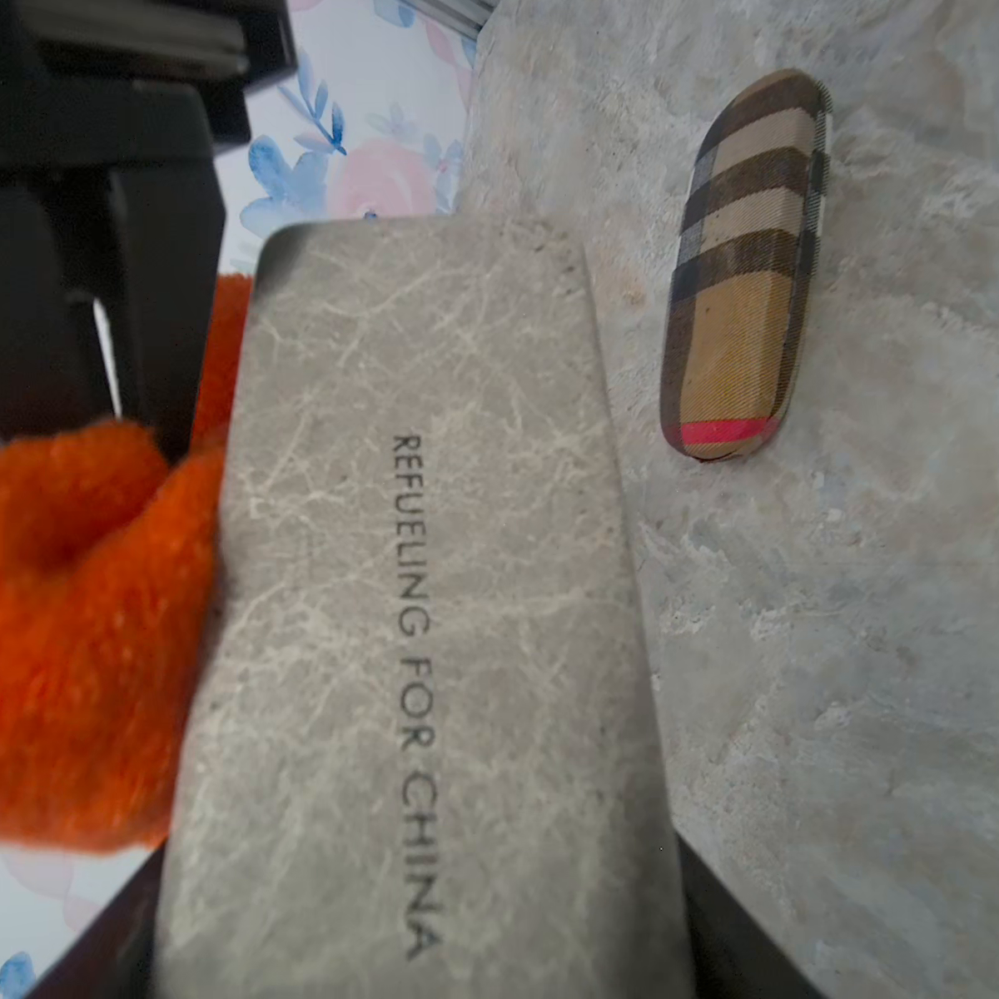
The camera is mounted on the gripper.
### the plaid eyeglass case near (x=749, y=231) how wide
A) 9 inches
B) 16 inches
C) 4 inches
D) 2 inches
D)

